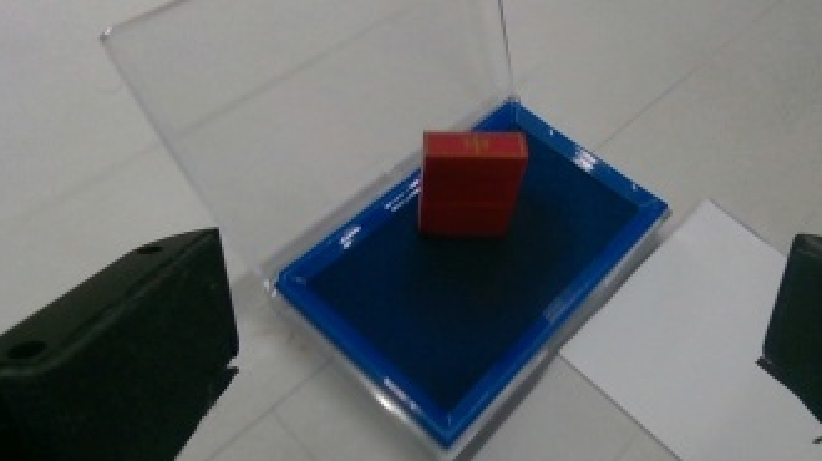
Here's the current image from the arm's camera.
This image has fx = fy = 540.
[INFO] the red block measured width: 3.2cm
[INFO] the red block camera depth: 16.8cm
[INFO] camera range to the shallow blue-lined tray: 18.5cm
